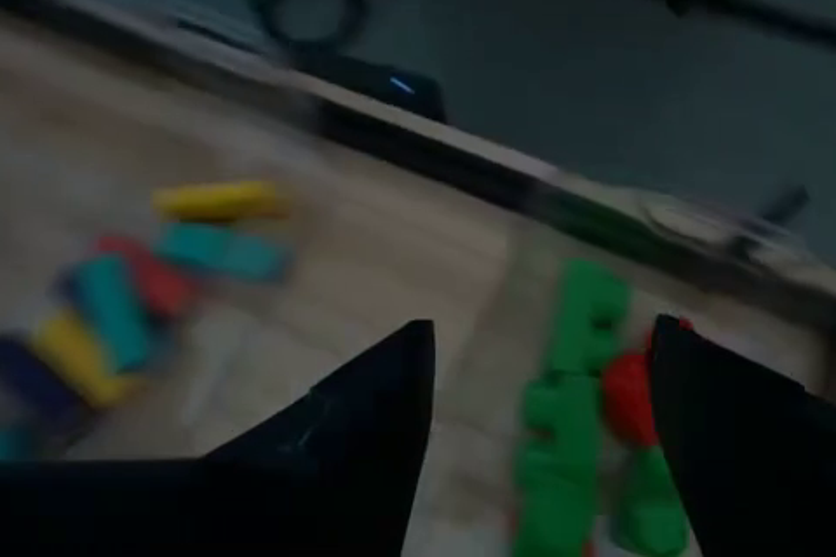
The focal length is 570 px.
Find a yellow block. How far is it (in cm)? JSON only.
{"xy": [68, 348], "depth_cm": 33.3}
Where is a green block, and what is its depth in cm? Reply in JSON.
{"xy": [594, 298], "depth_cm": 30.6}
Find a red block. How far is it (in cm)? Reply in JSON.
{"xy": [164, 286], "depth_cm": 34.3}
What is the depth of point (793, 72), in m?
1.340
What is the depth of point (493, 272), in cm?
35.0
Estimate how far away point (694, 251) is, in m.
0.323
